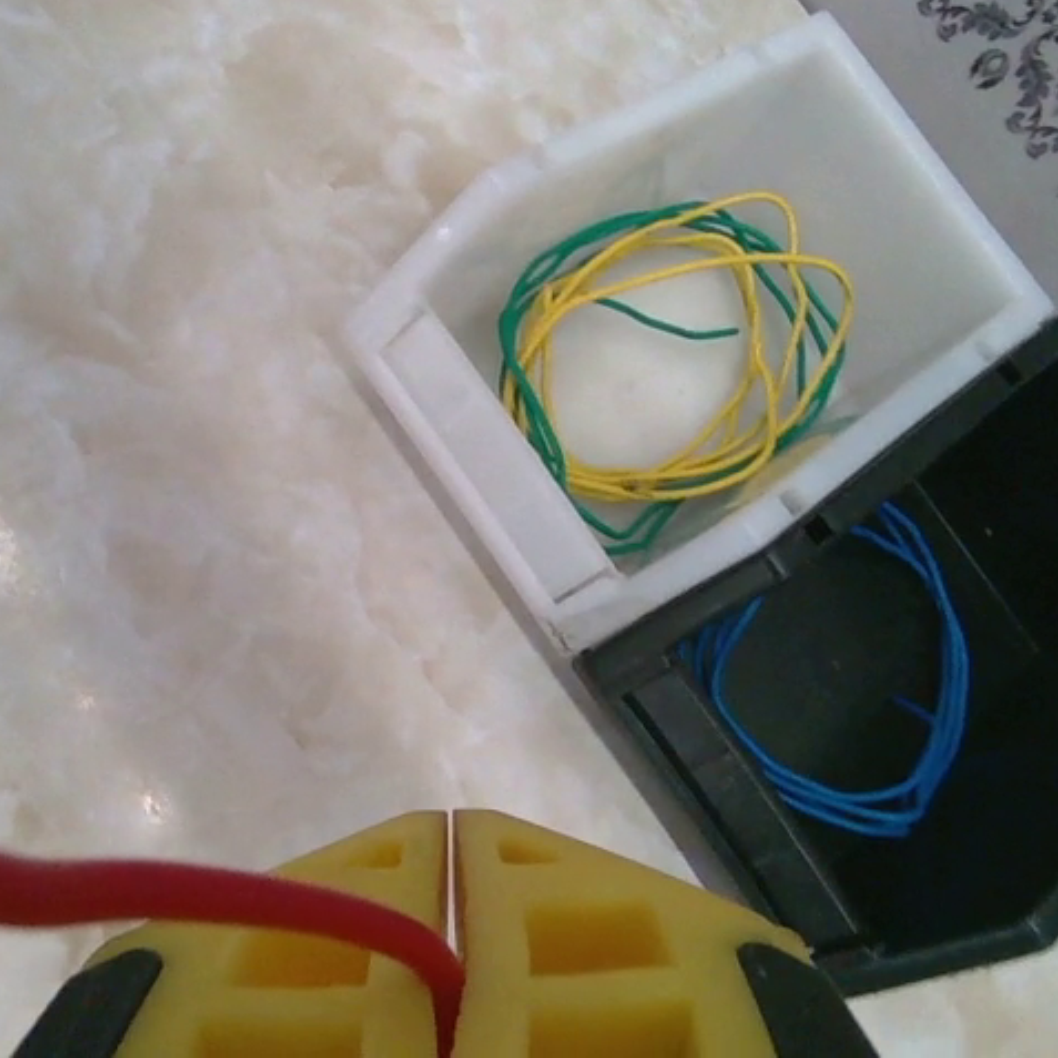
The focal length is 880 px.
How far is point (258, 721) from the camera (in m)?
0.257
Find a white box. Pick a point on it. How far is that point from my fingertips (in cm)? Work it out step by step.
Where the fingertips would meet: pixel (443, 864), depth ≈ 9.3 cm
White box: pixel (788, 116), depth ≈ 28.7 cm
Ahead = object depth - fingertip depth = 28.7 - 9.3 = 19.4 cm
Right of the fingertips ≈ 11.6 cm
Down from the fingertips ≈ -17.4 cm
Total distance = √(ahead² + right² + down²) = √(19.4² + 11.6² + (-17.4)²) = 28.5 cm
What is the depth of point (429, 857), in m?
0.080
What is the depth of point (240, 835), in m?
0.248
